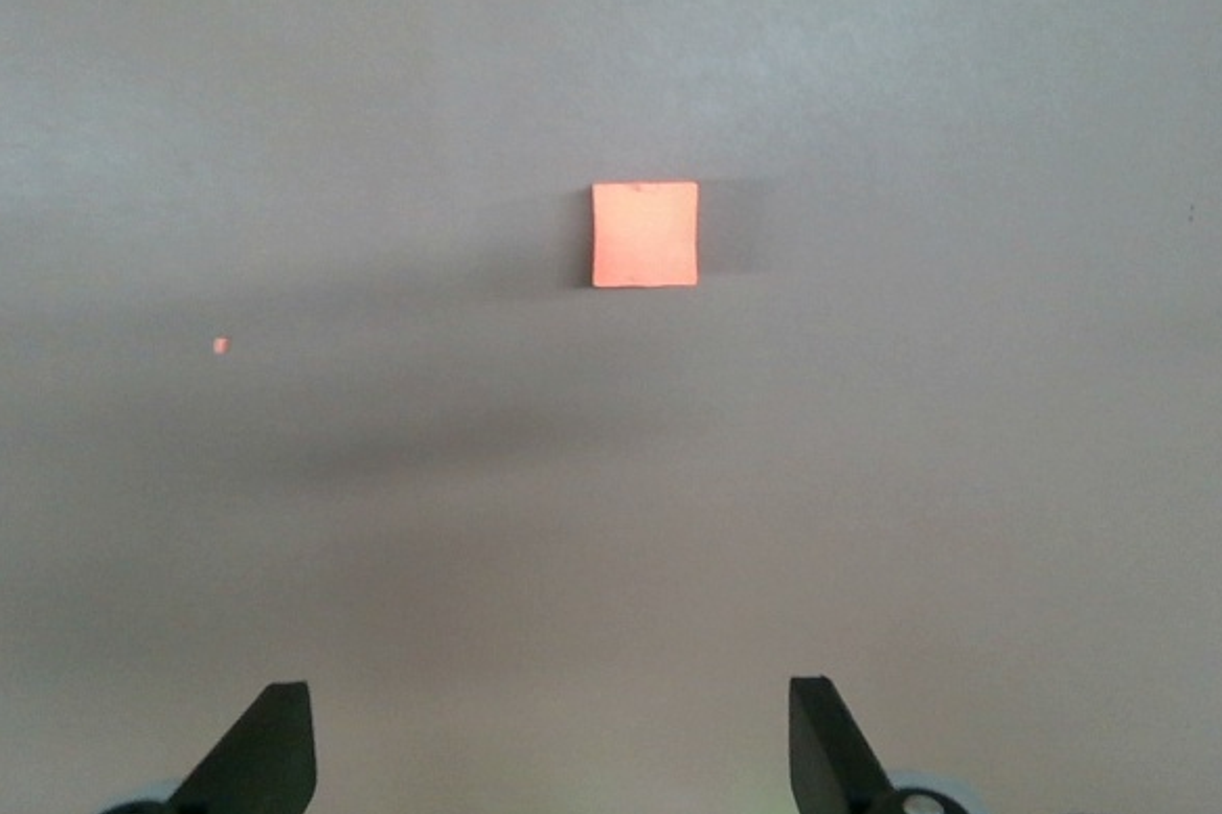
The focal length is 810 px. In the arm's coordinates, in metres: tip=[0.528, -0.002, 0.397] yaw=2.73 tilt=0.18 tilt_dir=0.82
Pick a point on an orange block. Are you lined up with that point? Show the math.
Orange block: at (645, 216)
Going straight down, the gripper lands at: (618, 316)
Gap right in the picture ≈ 0.018 m
Gap up in the picture ≈ 0.070 m
Picture right, in the arm's axes = (cos(yaw), sin(yaw)) = (cos(2.73), sin(2.73)) = (-0.916, 0.400)
Picture up, in the arm's axes = (-sin(yaw), cos(yaw)) = (-0.400, -0.916)
Move = gap right × picture right + gap up × picture up = 0.018 × (-0.916, 0.400) + 0.070 × (-0.400, -0.916) = (-0.044, -0.057) m
Goal = tip + move = (0.528, -0.002) + (-0.044, -0.057) = (0.484, -0.059) m
Length of the move = √((-0.044)² + (-0.057)²) = 0.072 m
Lined up (within 0.02 m)? 0.072 ≥ 0.02, so no
